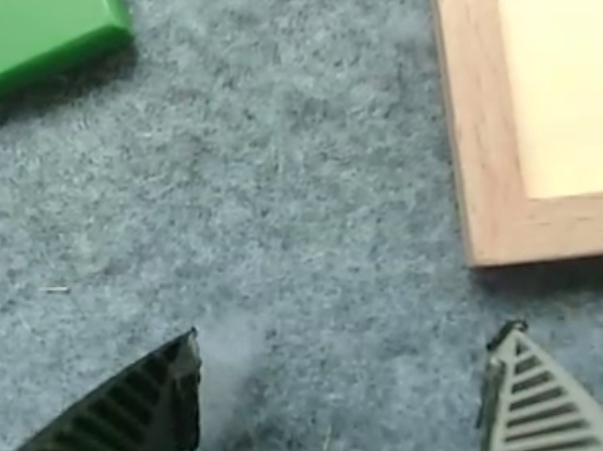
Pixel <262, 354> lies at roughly 134 millimetres from the camera.
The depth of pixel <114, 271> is 139 millimetres.
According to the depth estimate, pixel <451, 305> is 132 millimetres from the camera.
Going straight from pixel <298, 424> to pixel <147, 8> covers 85 millimetres.
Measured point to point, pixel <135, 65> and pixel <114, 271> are 41 millimetres apart.
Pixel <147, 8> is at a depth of 144 millimetres.
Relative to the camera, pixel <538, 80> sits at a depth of 132 millimetres.
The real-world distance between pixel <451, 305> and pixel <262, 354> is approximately 35 millimetres.
